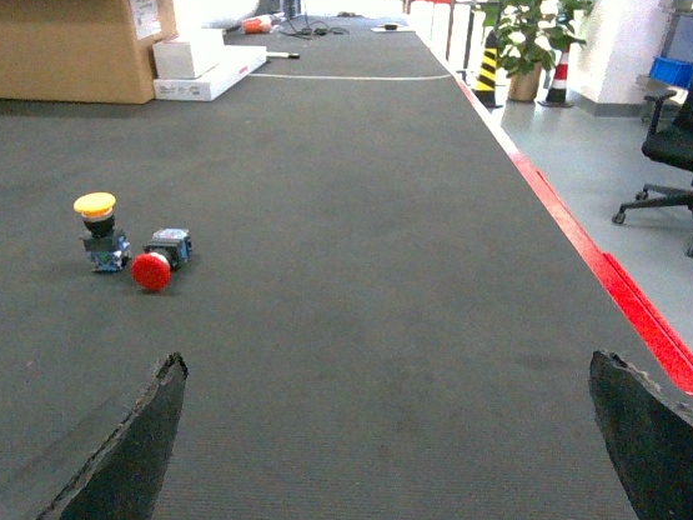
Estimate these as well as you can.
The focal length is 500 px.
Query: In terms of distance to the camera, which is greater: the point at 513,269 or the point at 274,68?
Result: The point at 274,68 is further away.
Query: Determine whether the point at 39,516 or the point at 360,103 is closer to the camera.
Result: the point at 39,516
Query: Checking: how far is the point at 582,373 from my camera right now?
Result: The depth is 41.7cm.
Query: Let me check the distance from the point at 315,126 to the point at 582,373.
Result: Somewhere around 75.2cm.
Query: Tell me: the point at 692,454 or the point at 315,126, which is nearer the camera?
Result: The point at 692,454 sits closer.
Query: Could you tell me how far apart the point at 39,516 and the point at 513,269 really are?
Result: That's roughly 54.9cm.
